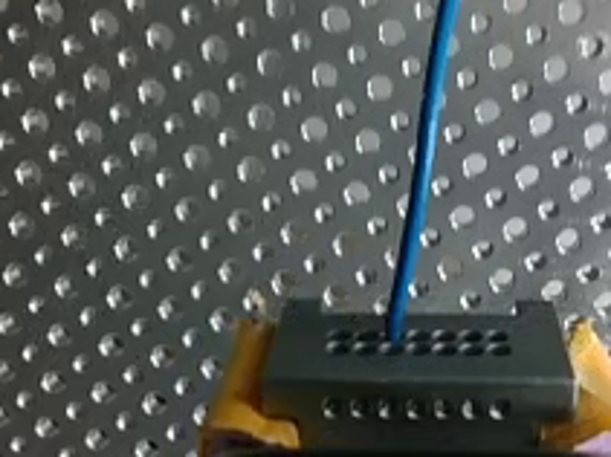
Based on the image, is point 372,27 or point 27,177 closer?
point 372,27

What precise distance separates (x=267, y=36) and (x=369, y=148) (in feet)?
0.175

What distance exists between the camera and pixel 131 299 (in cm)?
34.2

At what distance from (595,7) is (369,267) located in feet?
0.404

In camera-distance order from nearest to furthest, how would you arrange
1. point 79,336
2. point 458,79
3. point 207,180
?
point 458,79 → point 207,180 → point 79,336

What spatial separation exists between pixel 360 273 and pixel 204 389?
0.077 meters

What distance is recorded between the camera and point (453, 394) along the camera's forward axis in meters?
0.114

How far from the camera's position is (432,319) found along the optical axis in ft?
0.414

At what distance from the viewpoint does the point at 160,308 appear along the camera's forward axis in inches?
13.46

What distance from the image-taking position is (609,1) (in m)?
0.292

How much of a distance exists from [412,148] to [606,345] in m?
0.104

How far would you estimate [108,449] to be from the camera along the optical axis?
357 mm

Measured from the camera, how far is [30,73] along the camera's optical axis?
12.95 inches

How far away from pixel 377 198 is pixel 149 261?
0.090 m

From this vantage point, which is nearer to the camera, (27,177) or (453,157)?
(453,157)

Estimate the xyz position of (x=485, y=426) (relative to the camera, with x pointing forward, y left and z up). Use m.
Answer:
(0.116, -0.024, -0.027)

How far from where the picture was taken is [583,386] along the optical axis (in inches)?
4.64

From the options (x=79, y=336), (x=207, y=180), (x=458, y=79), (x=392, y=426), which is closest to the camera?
(x=392, y=426)

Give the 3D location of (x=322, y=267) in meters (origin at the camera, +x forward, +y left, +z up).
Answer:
(0.330, -0.007, -0.015)

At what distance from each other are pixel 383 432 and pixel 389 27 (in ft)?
0.694

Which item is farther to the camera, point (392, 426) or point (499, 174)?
point (499, 174)

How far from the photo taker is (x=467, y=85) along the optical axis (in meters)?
0.307

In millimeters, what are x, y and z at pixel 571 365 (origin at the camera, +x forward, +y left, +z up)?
(114, -36, -19)
